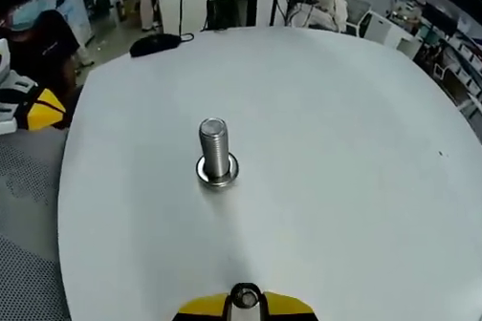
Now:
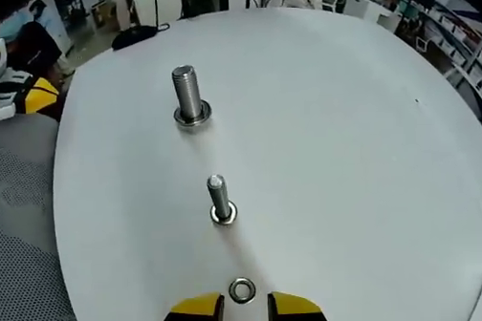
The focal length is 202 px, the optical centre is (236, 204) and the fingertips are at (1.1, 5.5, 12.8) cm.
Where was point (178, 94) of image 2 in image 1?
[204, 150]
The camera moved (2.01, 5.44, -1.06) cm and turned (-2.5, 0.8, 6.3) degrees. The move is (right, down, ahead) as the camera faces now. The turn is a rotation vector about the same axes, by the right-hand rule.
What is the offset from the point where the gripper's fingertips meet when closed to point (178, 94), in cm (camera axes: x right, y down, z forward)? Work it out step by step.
Same point in image 1: (204, 150)
Lens distortion: too large to triangulate
Depth ≈ 15.1 cm
Right of the camera ≈ -5.1 cm
Down from the camera ≈ -9.6 cm
Offset = (right, down, depth) - fingertips = (-5.1, -9.6, 15.1) - (1.1, 5.5, 12.8) = (-6.2, -15.1, 2.3) cm
Would closing now pinch that exact spot? no
